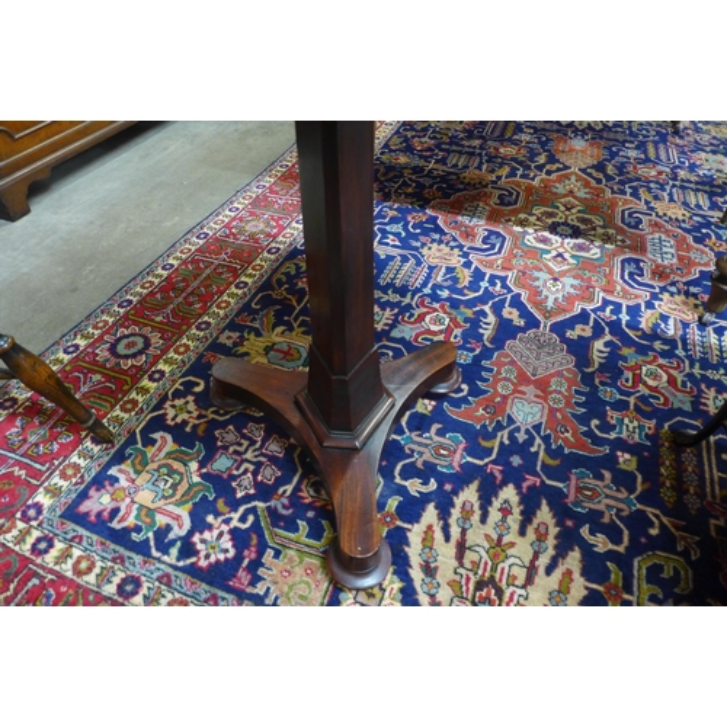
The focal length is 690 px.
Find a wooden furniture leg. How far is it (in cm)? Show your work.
Position in the image: (342, 349)
Edge pixels: (333, 122), (351, 585)
Size in the image = √((351 - 333)² + (585 - 122)²) = 463 px
Real size ≈ 60.0 cm
Depth = focal length · real size / size in the image = 690 · 60.0 / 463 = 89.4 cm
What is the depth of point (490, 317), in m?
1.282
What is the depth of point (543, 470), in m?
1.009
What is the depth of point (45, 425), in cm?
107.7
